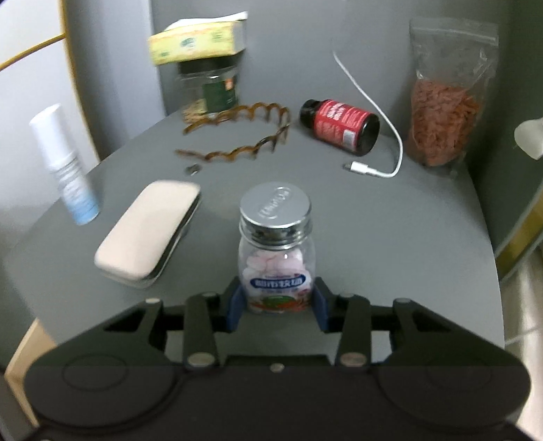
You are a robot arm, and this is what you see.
Question: From this vantage point, how far off is point 461,299, in cm? A rough figure will do. Answer in a sentence.
Answer: Point 461,299 appears at a camera distance of 16 cm.

Question: Which has the larger depth value, point 265,197 or the brown wavy hair comb? Answer in a sentence.
Answer: Comparing how far point 265,197 and the brown wavy hair comb are from the camera, the farther is the brown wavy hair comb.

Question: Do you have the counter in sight? Yes or no?
Answer: Yes

